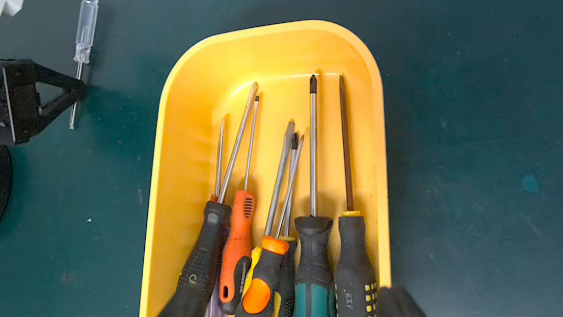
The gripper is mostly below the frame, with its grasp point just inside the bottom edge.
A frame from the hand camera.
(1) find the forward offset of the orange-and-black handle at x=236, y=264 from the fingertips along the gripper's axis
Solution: Still 12.8 cm.
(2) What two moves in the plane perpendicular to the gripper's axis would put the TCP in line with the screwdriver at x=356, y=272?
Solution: The gripper should go 4.9 cm to the right and 10.6 cm down.
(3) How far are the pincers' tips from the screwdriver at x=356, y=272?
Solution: The gap is 15.5 cm.
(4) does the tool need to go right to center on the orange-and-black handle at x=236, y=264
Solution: No
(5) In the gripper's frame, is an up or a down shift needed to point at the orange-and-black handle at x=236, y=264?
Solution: Move down.
